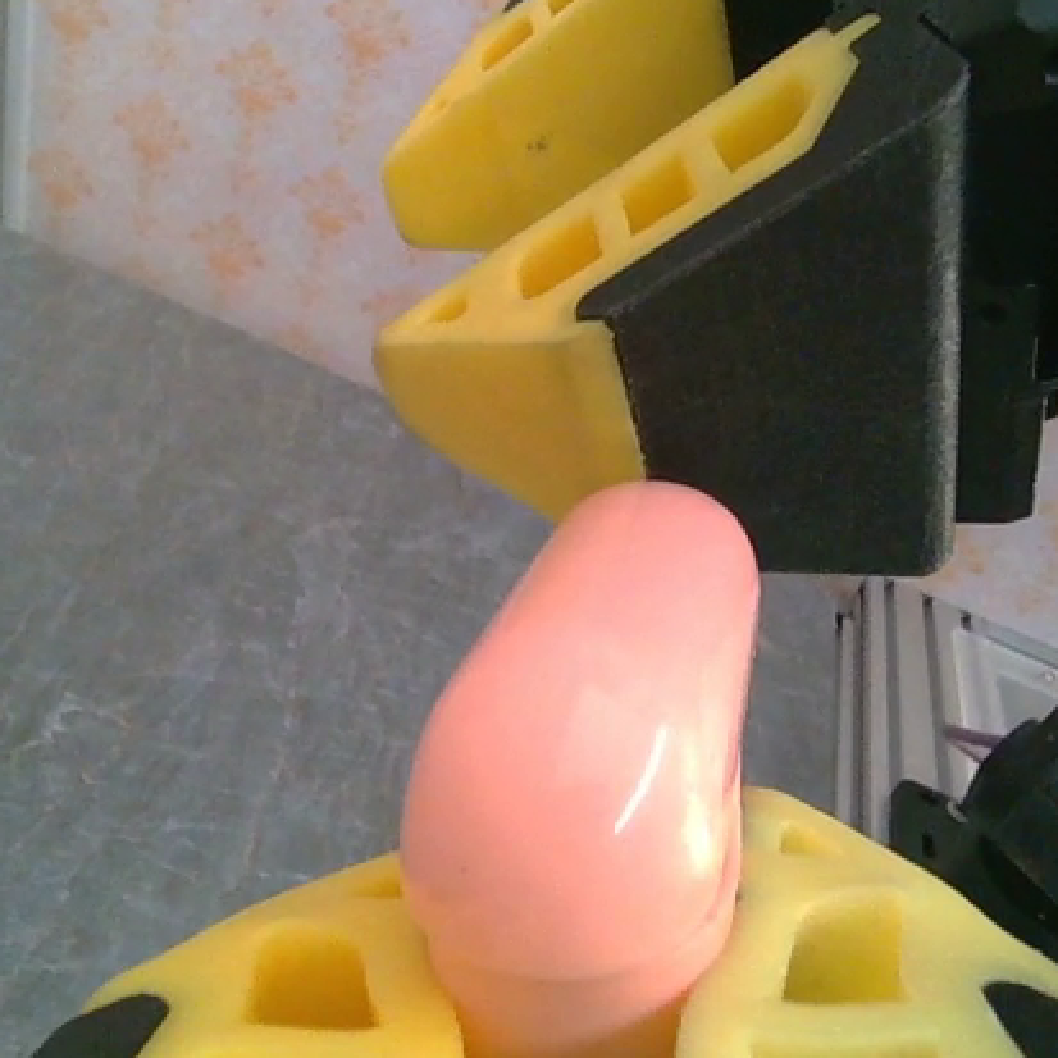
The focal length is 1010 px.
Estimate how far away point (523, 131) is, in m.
0.155
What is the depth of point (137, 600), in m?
0.475
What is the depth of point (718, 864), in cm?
6.5
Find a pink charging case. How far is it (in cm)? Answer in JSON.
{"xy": [587, 739], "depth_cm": 6.3}
